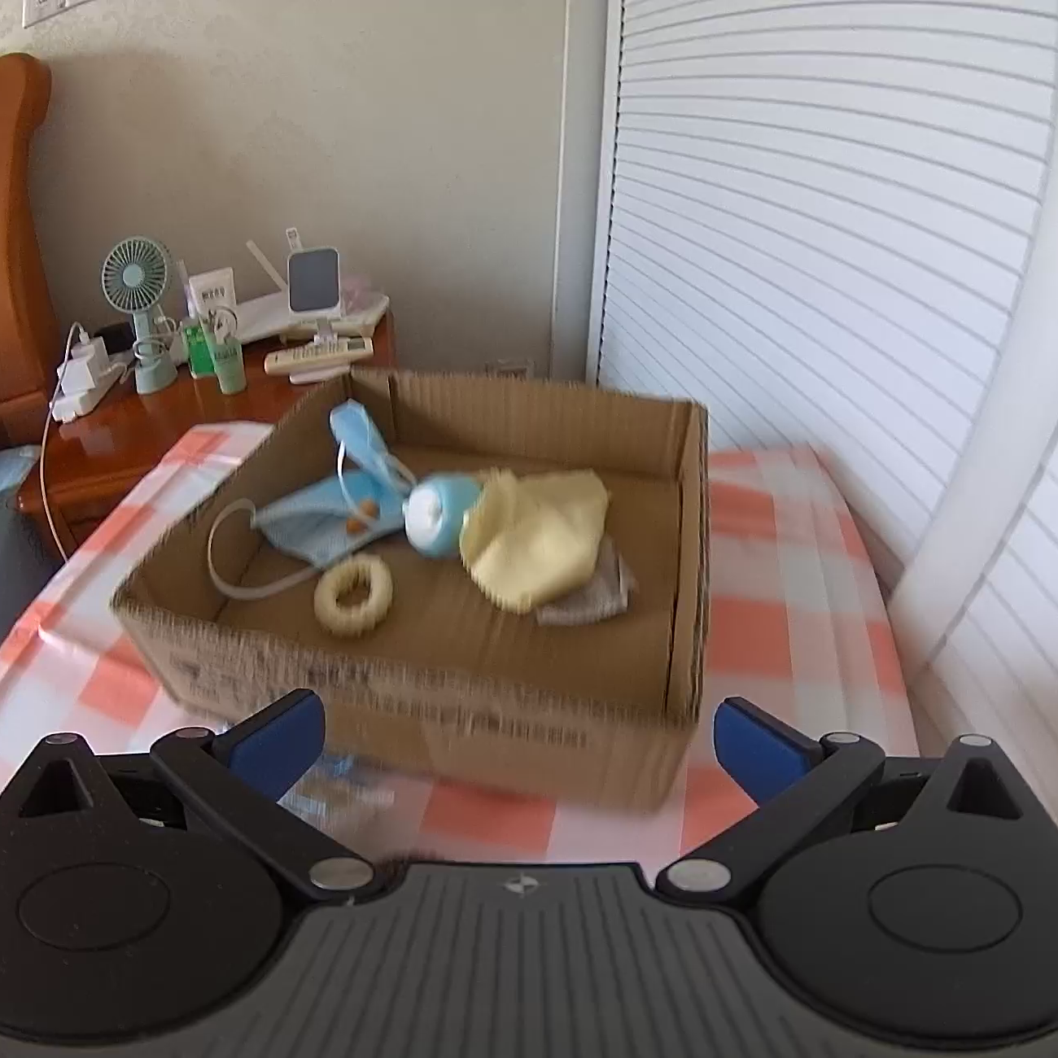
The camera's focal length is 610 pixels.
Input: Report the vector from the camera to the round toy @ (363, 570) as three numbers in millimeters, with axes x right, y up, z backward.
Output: (-85, -7, -309)
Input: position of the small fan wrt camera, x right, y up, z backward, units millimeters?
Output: (-492, 362, -589)
